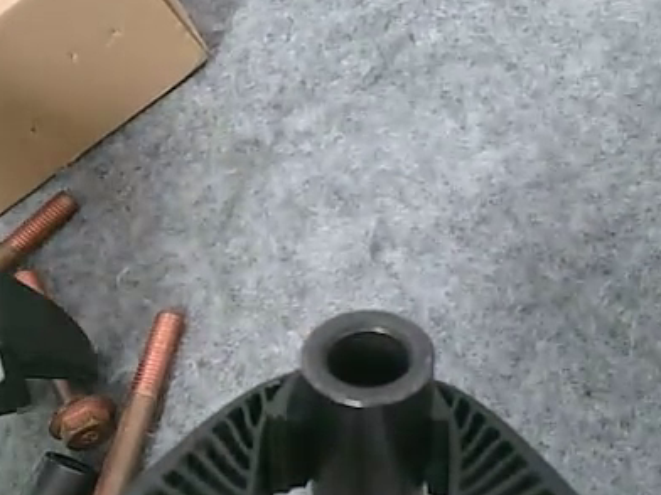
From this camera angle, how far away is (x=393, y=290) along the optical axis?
245 mm

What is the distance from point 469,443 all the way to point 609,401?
0.375 feet

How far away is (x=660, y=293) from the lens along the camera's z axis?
21.6 cm

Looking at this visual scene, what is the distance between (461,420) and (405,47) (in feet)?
0.632

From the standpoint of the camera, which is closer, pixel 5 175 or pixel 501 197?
pixel 501 197

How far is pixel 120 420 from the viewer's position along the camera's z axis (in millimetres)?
262

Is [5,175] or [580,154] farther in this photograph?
[5,175]

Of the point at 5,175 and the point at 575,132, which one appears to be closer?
the point at 575,132

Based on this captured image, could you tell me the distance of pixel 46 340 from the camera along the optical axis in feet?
0.772

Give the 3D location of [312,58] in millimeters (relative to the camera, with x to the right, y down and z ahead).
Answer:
(-6, -72, 295)

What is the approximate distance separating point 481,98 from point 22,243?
17.6 centimetres

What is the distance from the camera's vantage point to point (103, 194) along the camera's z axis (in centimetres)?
30.3

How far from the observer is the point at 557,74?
255 millimetres

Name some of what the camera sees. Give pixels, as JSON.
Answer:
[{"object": "black sleeve", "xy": [366, 374]}]

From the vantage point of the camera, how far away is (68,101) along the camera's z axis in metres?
0.291

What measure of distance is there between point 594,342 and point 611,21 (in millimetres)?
115

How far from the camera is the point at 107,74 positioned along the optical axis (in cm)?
29.0

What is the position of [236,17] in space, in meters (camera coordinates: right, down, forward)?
(-0.037, -0.093, 0.316)
